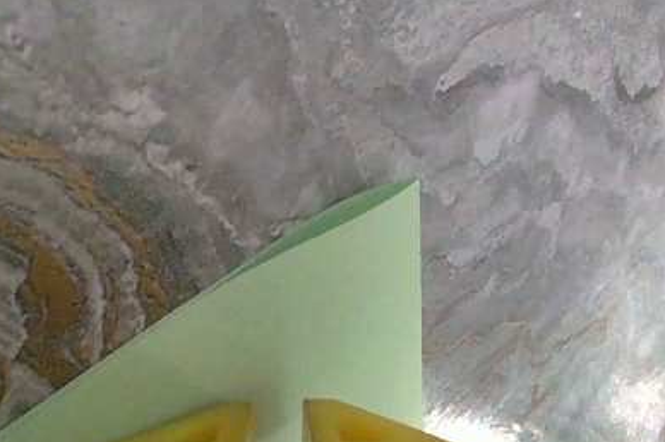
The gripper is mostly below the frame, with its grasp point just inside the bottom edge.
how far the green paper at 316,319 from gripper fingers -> 0.7 in in a straight line.
